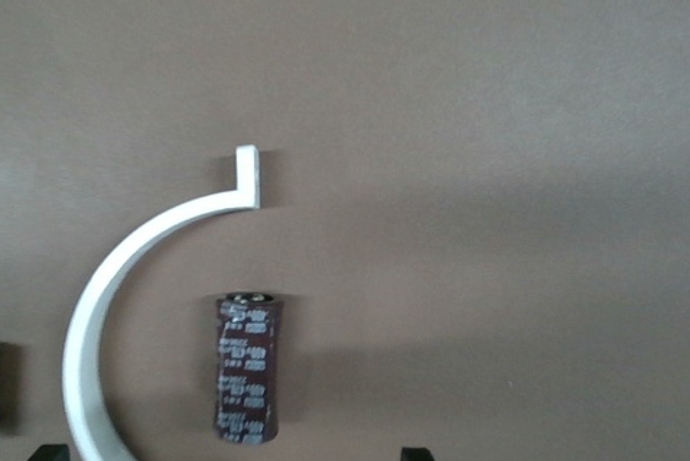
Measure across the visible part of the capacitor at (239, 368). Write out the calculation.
True size: about 2.4 cm
Endpoints: (218, 368), (276, 369)
Size in the image = sqrt((276 - 218)^2 + (369 - 368)^2) = 58 px
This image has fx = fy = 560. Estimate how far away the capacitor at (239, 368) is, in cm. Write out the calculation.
Depth = focal length * true size / size in the image = 560 * 2.4 / 58 = 23.2 cm
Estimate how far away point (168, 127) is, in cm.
25.0
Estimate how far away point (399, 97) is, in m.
0.246
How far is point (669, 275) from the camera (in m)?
0.254
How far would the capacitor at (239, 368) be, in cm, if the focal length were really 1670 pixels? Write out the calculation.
Depth = focal length * true size / size in the image = 1670 * 2.4 / 58 = 69.1 cm
